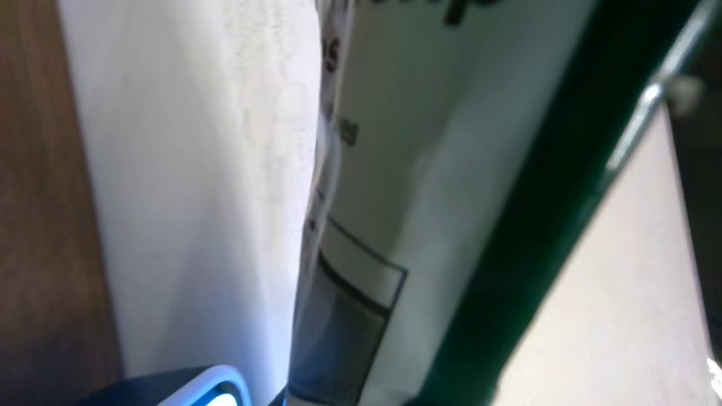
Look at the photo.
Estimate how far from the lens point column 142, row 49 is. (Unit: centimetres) 24.0
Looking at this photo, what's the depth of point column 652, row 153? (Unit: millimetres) 218
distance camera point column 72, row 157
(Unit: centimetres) 22.8
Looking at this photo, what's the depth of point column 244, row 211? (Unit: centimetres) 23.6
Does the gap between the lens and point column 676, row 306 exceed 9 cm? yes
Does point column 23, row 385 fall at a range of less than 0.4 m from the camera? yes
